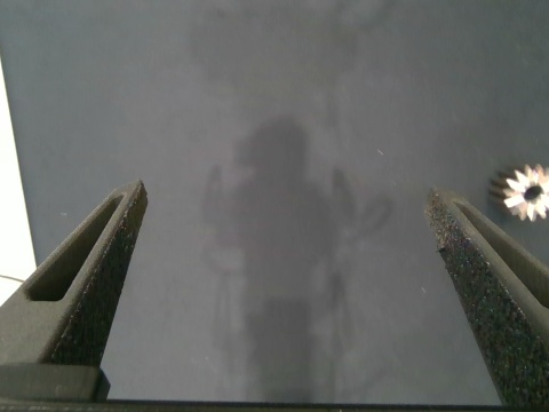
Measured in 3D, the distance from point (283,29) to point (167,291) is 25.6 cm.
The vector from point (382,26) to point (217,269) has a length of 25.0 cm.
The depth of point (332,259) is 34.3 cm.
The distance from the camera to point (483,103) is 31.0 cm.
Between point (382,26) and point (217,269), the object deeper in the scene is point (217,269).
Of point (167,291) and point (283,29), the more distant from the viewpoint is point (167,291).
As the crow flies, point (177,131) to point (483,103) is 25.5 cm.
